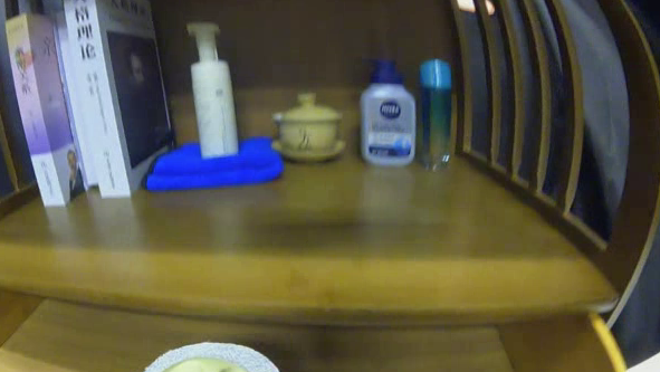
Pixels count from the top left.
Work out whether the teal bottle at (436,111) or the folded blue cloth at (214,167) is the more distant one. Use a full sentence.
Of the teal bottle at (436,111) and the folded blue cloth at (214,167), the one sitting further away is the teal bottle.

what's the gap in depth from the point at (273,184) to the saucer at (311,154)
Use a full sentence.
The depth of the saucer at (311,154) exceeds that of the point at (273,184) by 63 mm.

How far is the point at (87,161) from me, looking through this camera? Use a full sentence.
Measured from the camera, the point at (87,161) is 319 mm away.

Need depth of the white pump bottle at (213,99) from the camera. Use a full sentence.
Looking through the camera, the white pump bottle at (213,99) is about 372 mm away.

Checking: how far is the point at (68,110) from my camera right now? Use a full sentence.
The distance between the lens and the point at (68,110) is 293 mm.

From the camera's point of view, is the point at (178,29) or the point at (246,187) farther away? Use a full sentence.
Between the point at (246,187) and the point at (178,29), the greater distance from the camera belongs to the point at (178,29).

